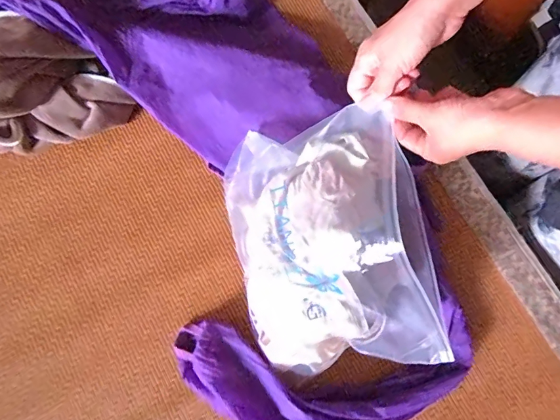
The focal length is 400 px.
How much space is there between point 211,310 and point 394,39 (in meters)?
0.36

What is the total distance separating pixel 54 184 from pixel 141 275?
170 millimetres

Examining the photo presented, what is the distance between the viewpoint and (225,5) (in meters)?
0.54

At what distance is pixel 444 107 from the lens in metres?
0.34

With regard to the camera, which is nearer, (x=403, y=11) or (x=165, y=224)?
(x=403, y=11)

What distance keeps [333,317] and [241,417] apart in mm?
155

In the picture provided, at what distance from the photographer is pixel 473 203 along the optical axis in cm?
52.2

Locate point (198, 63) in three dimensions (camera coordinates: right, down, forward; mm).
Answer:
(-100, -180, 491)

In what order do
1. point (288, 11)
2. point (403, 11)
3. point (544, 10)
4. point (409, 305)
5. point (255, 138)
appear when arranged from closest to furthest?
point (403, 11) → point (409, 305) → point (255, 138) → point (288, 11) → point (544, 10)

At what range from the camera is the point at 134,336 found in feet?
1.57

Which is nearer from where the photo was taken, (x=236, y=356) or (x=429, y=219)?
(x=236, y=356)

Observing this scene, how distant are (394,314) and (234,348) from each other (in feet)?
0.61

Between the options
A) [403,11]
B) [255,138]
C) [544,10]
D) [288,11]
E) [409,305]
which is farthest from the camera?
[544,10]

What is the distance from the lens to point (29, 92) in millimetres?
465

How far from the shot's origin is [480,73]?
0.78 m

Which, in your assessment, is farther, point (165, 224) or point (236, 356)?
point (165, 224)

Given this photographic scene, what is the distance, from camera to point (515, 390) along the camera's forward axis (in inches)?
18.64

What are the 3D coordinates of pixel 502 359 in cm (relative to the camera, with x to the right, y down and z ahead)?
(26.9, 18.1, 48.2)

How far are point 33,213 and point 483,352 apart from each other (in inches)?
23.21

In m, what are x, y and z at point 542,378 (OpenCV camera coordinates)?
(0.314, 0.201, 0.475)

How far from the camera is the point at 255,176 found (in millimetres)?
479

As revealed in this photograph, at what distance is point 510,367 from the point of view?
0.48m

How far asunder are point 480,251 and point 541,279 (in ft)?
0.26
